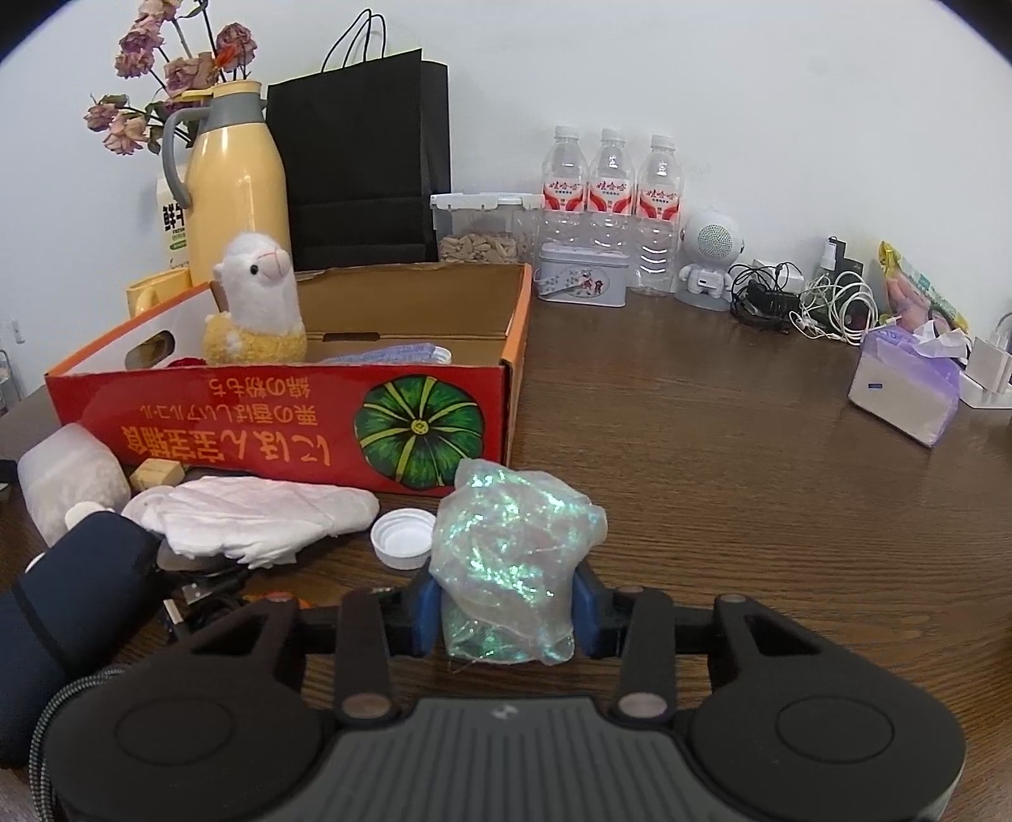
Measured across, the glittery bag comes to 38 millimetres.
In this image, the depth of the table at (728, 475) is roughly 248 millimetres.
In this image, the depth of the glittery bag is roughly 119 millimetres.
